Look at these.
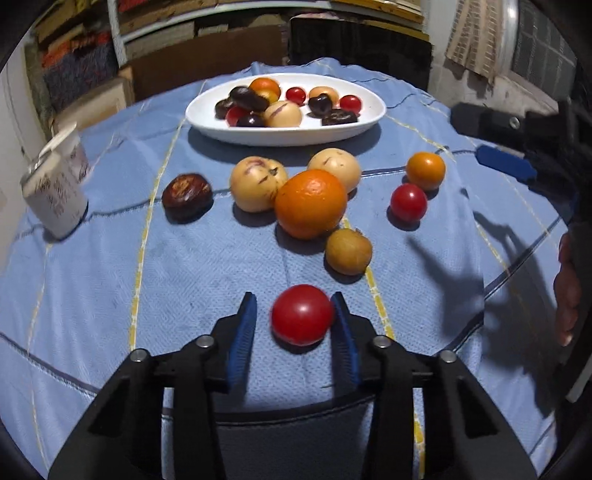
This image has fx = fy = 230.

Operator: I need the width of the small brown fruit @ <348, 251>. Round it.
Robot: Approximately 3 cm.
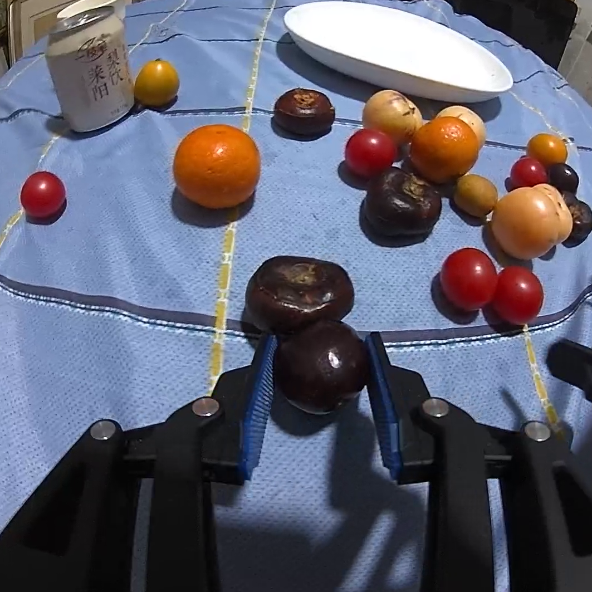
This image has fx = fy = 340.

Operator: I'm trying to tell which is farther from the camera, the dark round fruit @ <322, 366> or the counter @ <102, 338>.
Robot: The counter is farther.
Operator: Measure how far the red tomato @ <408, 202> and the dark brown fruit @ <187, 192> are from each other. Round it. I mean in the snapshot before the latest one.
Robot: They're about 16 cm apart.
